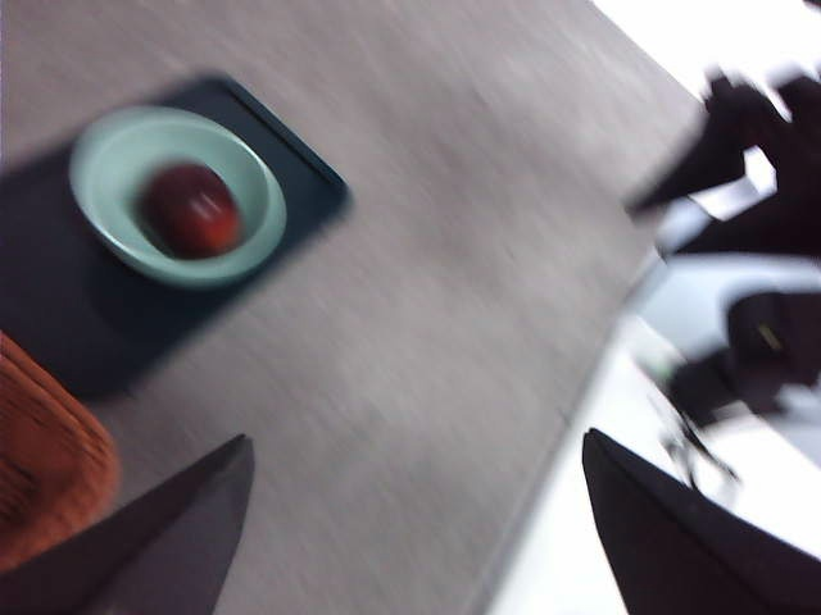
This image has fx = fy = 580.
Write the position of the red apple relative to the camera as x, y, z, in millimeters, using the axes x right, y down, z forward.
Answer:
(-150, -63, 379)
